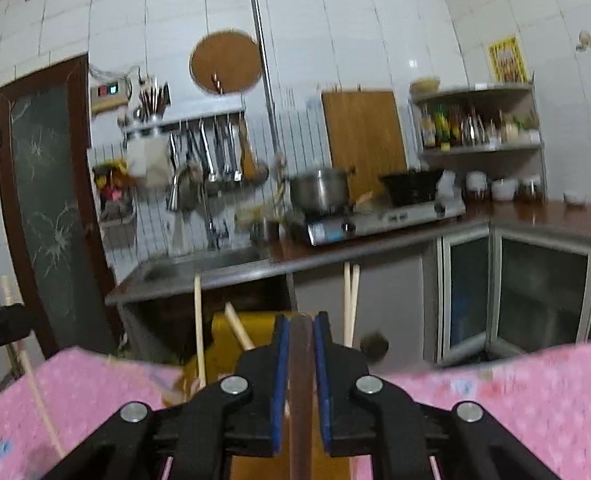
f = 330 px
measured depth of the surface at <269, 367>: 3.6 inches
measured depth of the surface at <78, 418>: 13.9 inches
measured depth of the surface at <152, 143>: 51.1 inches
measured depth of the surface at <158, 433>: 2.5 inches
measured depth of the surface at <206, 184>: 53.8 inches
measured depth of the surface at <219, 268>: 45.3 inches
